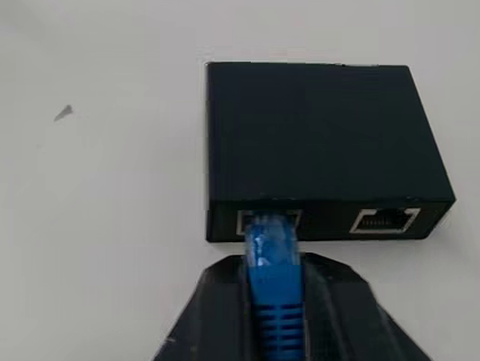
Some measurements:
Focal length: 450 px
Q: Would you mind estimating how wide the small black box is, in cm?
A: Looks like 5.6 centimetres.
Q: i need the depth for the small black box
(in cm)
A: Close to 10.7 centimetres.
